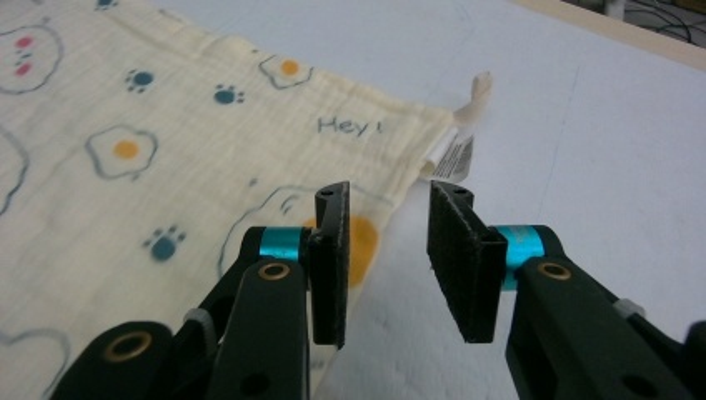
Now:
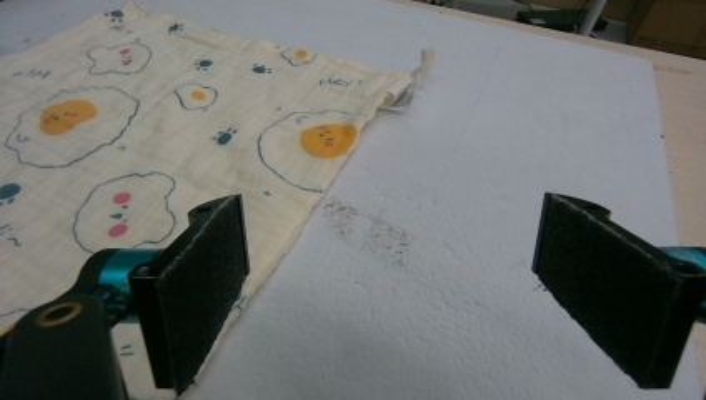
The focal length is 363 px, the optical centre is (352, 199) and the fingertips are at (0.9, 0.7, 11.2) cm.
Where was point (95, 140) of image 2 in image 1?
out of view
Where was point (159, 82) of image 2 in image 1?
[66, 115]
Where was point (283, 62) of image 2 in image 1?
[263, 81]
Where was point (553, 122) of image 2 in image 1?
[663, 226]
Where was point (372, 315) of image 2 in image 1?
out of view
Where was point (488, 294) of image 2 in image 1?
out of view
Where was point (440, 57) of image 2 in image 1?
[497, 87]
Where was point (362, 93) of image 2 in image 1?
[384, 152]
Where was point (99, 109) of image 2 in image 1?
out of view
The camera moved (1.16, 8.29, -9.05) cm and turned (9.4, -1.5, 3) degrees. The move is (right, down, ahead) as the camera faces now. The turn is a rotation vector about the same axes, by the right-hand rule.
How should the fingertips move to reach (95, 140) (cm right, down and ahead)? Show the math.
In image 1: out of view, so can't triangulate
Depth ≈ 22.2 cm
Right of the camera ≈ -15.9 cm
Down from the camera ≈ -3.6 cm
From the fingertips = (right, down, depth) - fingertips = (-15.9, -3.6, 22.2) - (0.9, 0.7, 11.2) = (-16.8, -4.3, 11.0) cm
Between the fingers? no
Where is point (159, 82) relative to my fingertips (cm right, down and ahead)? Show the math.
In image 1: (66, 115)
Lens distortion: small
Without the rotation = (66, 115) rotated by (-9.4, 1.5, -3) degrees = (84, 191)
Parallax in y = 191 - 82 = 109 px
Pixels from centre = 191 - 199 = -8 px
Depth = (focal length * move down - pixels from centre * move ahead) / parallax = (363 * 8.29 - (-8) * (-9.05)) / 109 = (3009.27 - 72.4) / 109 = 2936.87 / 109 = 26.9 cm
Right of the camera ≈ -14.4 cm
Down from the camera ≈ -8.8 cm
From the fingertips = (right, down, depth) - fingertips = (-14.4, -8.8, 26.9) - (0.9, 0.7, 11.2) = (-15.3, -9.5, 15.7) cm
Between the fingers? no
